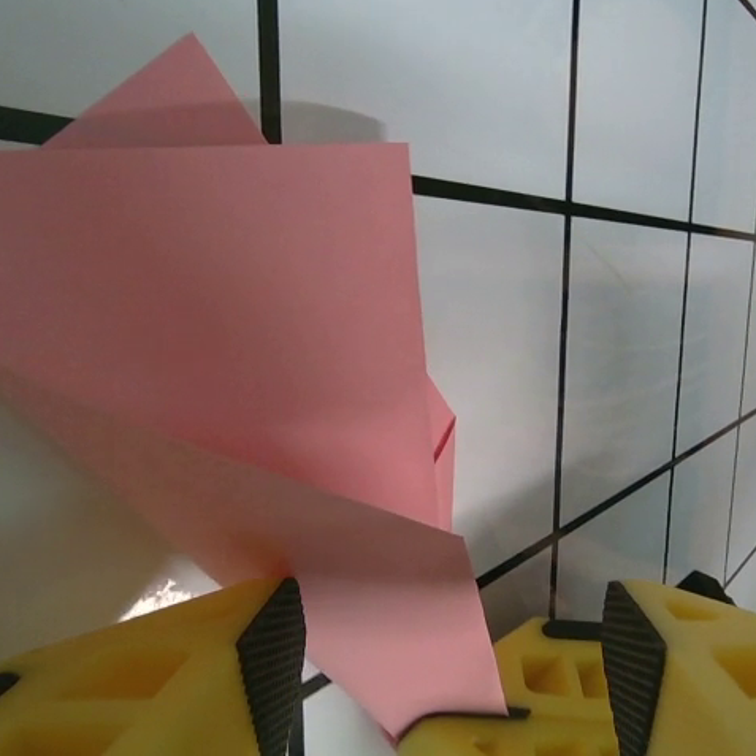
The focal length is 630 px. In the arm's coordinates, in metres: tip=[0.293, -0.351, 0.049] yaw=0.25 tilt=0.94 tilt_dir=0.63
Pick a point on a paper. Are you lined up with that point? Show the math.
Paper: at (198, 313)
Where the gripper would land, going straight down: (408, 589)
Gap right in the image ~ -0.017 m
Gap up in the image ~ 0.043 m
Image right, in the arm's axes = (cos(yaw), sin(yaw)) = (cos(0.25), sin(0.25)) = (0.969, 0.247)
Image up, in the arm's axes = (-sin(yaw), cos(yaw)) = (-0.247, 0.969)
Move = gap right * image right + gap up * image up = -0.017 * (0.969, 0.247) + 0.043 * (-0.247, 0.969) = (-0.027, 0.037) m
Goal = tip + move = (0.293, -0.351) + (-0.027, 0.037) = (0.266, -0.314) m
Distance to move = sqrt((-0.027)**2 + 0.037**2) = 0.046 m
Lined up (within 0.02 m)? 0.046 >= 0.02, so no
